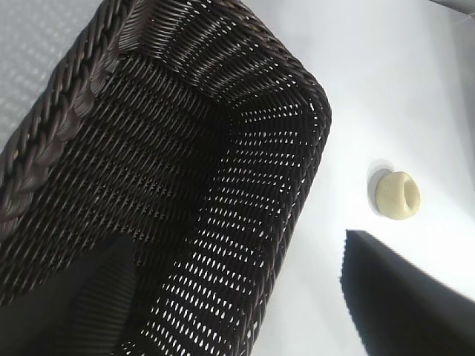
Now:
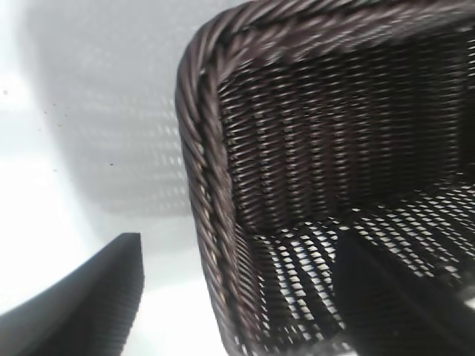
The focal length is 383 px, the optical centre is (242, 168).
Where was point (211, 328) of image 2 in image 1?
out of view
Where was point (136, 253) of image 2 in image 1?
on the gripper
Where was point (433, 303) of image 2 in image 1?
on the gripper
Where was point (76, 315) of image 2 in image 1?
on the gripper
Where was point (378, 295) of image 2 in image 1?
on the gripper
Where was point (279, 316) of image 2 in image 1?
out of view
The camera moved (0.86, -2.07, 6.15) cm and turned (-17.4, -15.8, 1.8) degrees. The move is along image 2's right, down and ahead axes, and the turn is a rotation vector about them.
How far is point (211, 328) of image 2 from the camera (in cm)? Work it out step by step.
Match in image 1: out of view, so can't triangulate
Depth ≈ 30.1 cm
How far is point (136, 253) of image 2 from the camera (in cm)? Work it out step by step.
Match in image 1: it moves with the camera, so can't triangulate
Depth ≈ 10.9 cm
